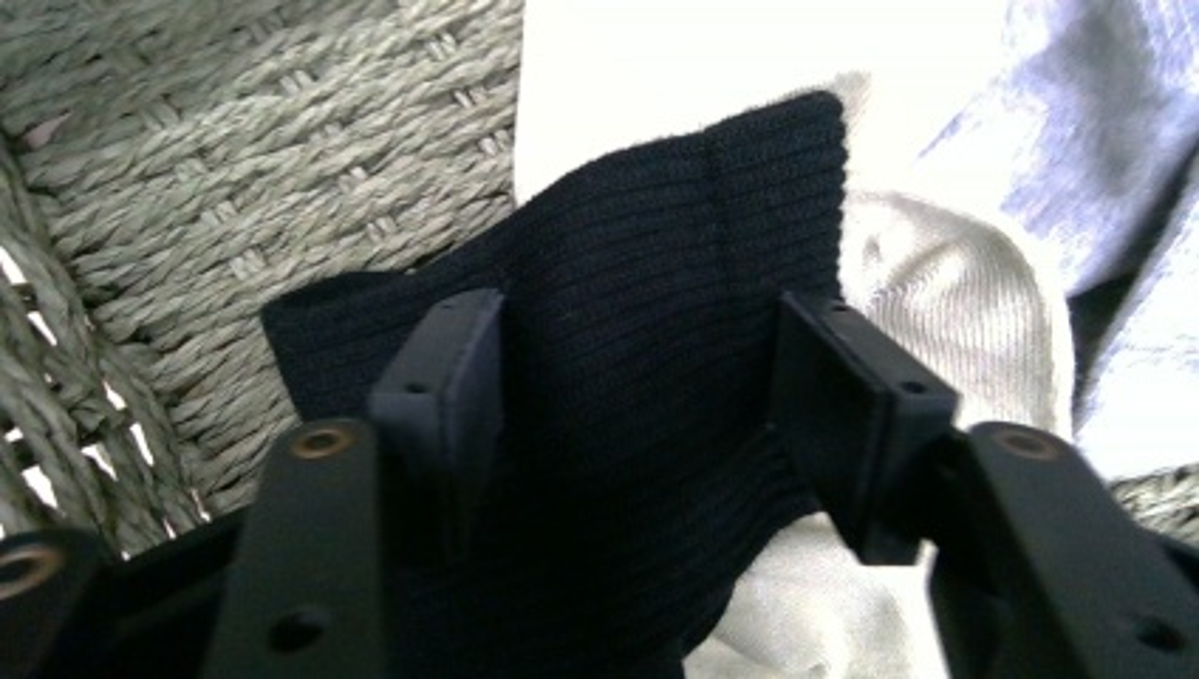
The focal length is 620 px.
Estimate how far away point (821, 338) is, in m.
0.080
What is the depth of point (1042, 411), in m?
0.103
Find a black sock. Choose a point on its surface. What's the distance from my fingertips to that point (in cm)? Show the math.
Where the fingertips would meet: at (654, 350), depth ~ 11.2 cm
Black sock: at (646, 258), depth ~ 8.7 cm
Forward = object depth - fingertip depth = 8.7 - 11.2 = -2.5 cm
Right of the fingertips ~ -0.3 cm
Down from the fingertips ~ -1.3 cm
Total distance = sqrt(forward**2 + right**2 + down**2) = sqrt((-2.5)**2 + (-0.3)**2 + (-1.3)**2) = 2.8 cm
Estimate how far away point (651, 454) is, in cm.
9.1
